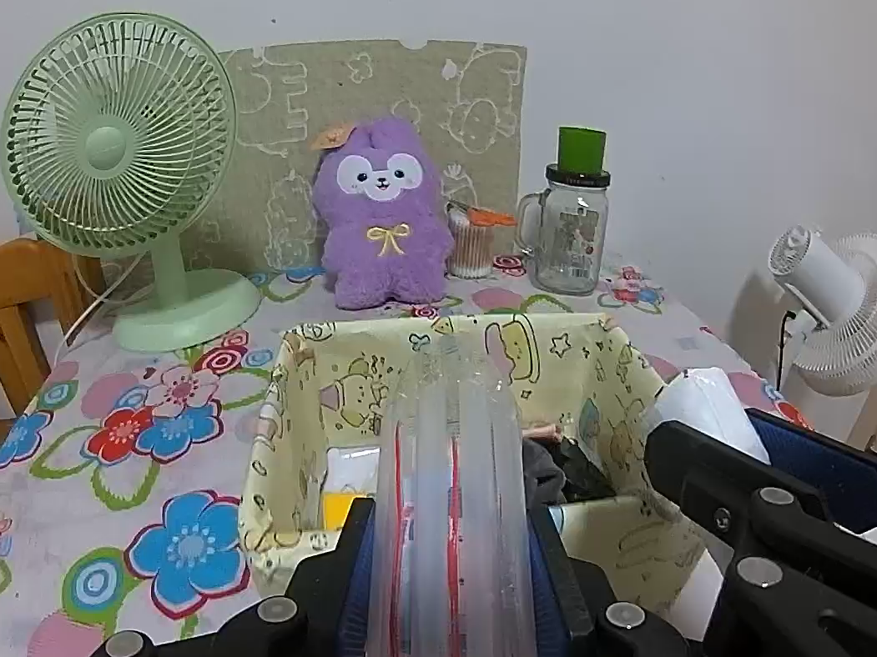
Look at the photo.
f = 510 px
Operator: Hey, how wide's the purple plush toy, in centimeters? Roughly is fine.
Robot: ~12 cm.
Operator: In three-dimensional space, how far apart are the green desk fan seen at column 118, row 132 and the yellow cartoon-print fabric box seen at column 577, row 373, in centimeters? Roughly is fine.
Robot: ~38 cm.
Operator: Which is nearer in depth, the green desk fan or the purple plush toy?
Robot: The green desk fan.
